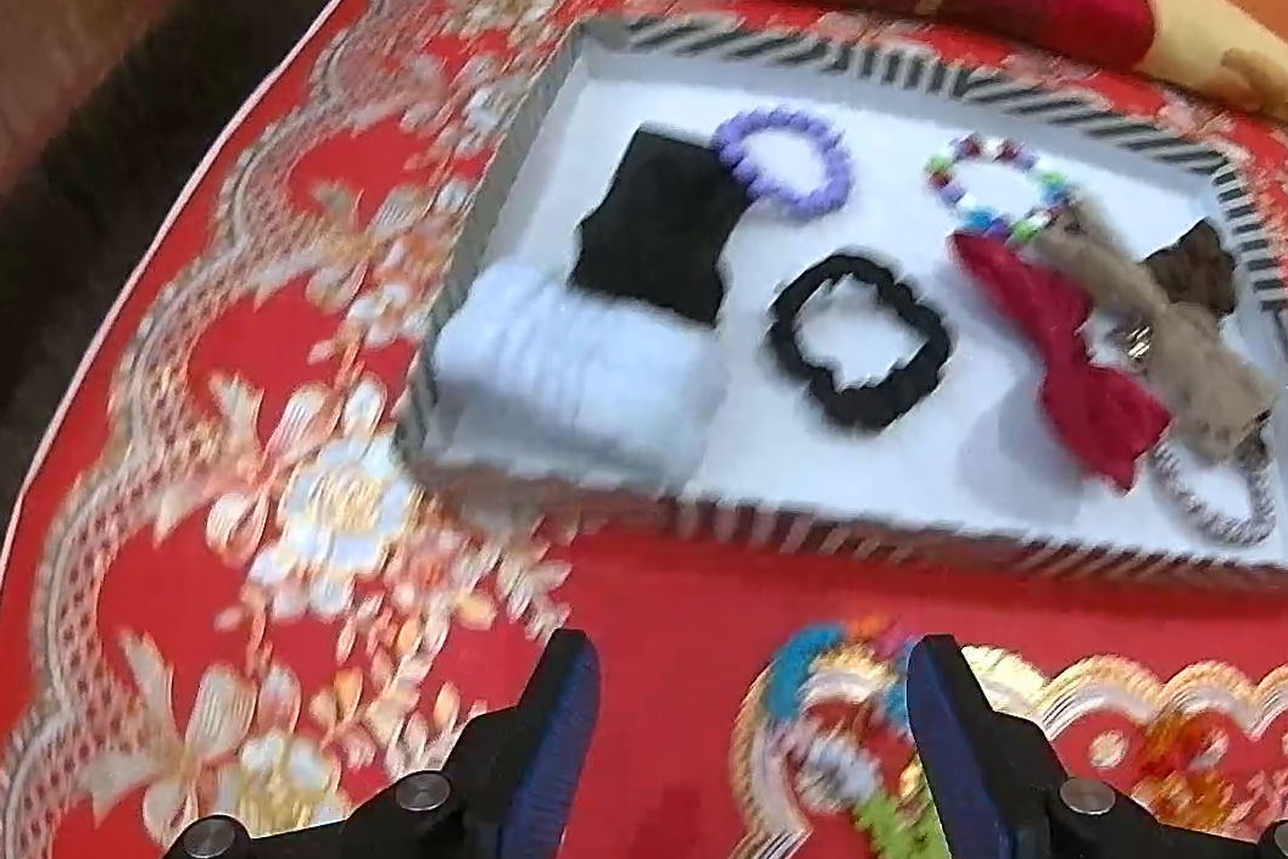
**Question:** Estimate the true distance between the white tray at pixel [965, 477] and the black cloth at pixel [674, 202]. Report lengths in metres.
**Answer:** 0.130 m

**Question:** Measure the width of the black scrunchie at pixel [870, 406] from the image. Report lengths in metres.
**Answer:** 0.059 m

